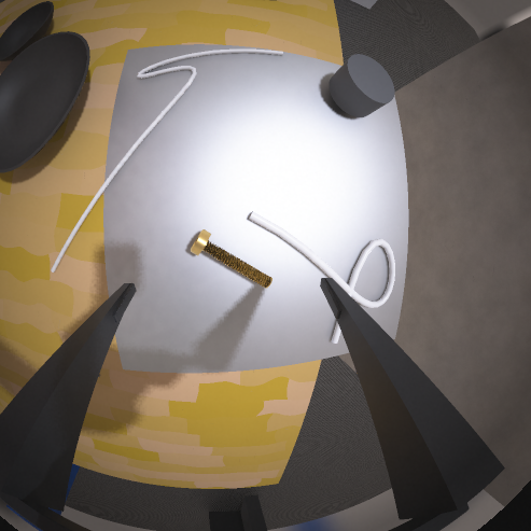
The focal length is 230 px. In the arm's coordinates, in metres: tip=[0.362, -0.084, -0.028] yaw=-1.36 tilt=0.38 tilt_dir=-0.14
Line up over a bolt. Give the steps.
Bolt: at (229, 260)
Spot straight below the gripper: (220, 267)
Gap right in the picture ≈ 0.007 m
Gap up in the picture ≈ 0.008 m
Picture right, in the arm's axes = (cos(yaw), sin(yaw)) = (cos(-1.36), sin(-1.36)) = (0.209, -0.978)
Picture up, in the arm's axes = (-sin(yaw), cos(yaw)) = (0.978, 0.209)
Move = gap right × picture right + gap up × picture up = 0.007 × (0.209, -0.978) + 0.008 × (0.978, 0.209) = (0.009, -0.005) m
Target = tip + move = (0.362, -0.084) + (0.009, -0.005) = (0.371, -0.089) m
Distance to move = √(0.009² + (-0.005)²) = 0.010 m
Already lined up (within 0.02 m)? 0.010 < 0.02, so yes
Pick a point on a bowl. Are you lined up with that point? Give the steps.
Bowl: at (35, 102)
Spot straight below the gripper: (220, 267)
Gap right in the picture ≈ -0.190 m
Gap up in the picture ≈ 0.167 m
Picture right, in the arm's axes = (cos(yaw), sin(yaw)) = (cos(-1.36), sin(-1.36)) = (0.209, -0.978)
Picture up, in the arm's axes = (-sin(yaw), cos(yaw)) = (0.978, 0.209)
Move = gap right × picture right + gap up × picture up = -0.190 × (0.209, -0.978) + 0.167 × (0.978, 0.209) = (0.124, 0.221) m
Target = tip + move = (0.362, -0.084) + (0.124, 0.221) = (0.486, 0.137) m
Distance to move = √(0.124² + 0.221²) = 0.253 m
Lined up (within 0.02 m)? 0.253 ≥ 0.02, so no
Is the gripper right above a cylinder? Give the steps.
Cylinder: at (361, 86)
Spot straight below the gripper: (220, 267)
Gap right in the picture ≈ 0.118 m
Gap up in the picture ≈ 0.147 m
Picture right, in the arm's axes = (cos(yaw), sin(yaw)) = (cos(-1.36), sin(-1.36)) = (0.209, -0.978)
Picture up, in the arm's axes = (-sin(yaw), cos(yaw)) = (0.978, 0.209)
Move = gap right × picture right + gap up × picture up = 0.118 × (0.209, -0.978) + 0.147 × (0.978, 0.209) = (0.168, -0.085) m
Target = tip + move = (0.362, -0.084) + (0.168, -0.085) = (0.530, -0.169) m
Distance to move = √(0.168² + (-0.085)²) = 0.188 m
Lined up (within 0.02 m)? 0.188 ≥ 0.02, so no
